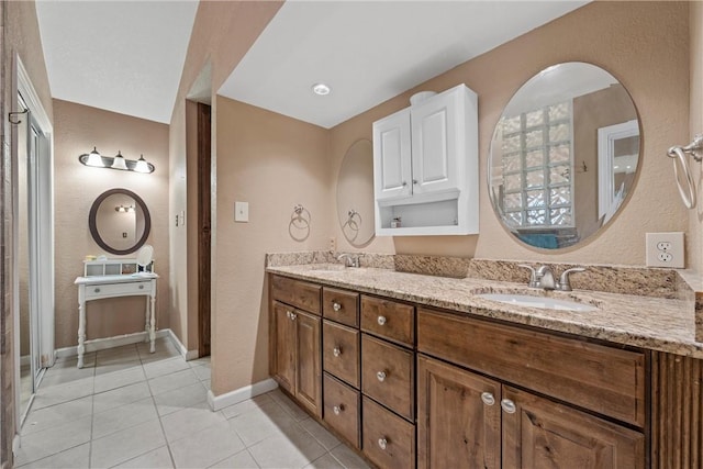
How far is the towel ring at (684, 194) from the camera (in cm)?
88.7
